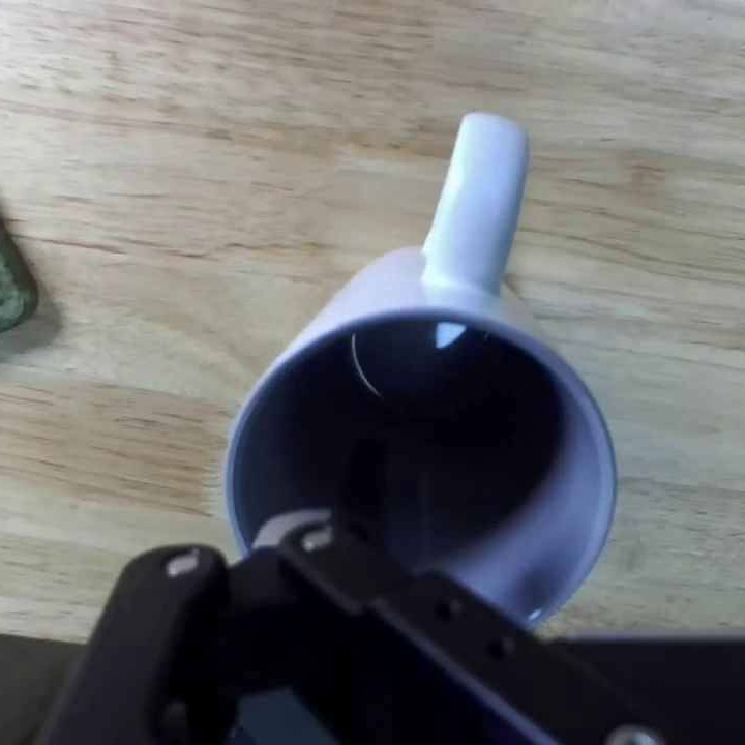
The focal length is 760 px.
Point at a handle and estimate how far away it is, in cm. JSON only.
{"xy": [471, 236], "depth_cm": 16.6}
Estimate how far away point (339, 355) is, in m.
0.270
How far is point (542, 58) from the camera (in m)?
0.253
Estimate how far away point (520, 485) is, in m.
0.219
